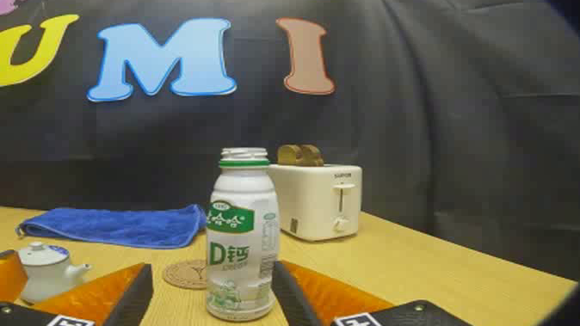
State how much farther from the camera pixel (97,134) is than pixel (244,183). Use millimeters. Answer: Approximately 267 mm.
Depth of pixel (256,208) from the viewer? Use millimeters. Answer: Approximately 202 mm.
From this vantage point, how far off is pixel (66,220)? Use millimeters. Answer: Approximately 326 mm.
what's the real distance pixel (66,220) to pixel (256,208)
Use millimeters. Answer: Approximately 391 mm.
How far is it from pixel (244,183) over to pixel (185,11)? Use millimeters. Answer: Approximately 605 mm.
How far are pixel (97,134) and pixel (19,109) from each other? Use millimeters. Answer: Approximately 282 mm.
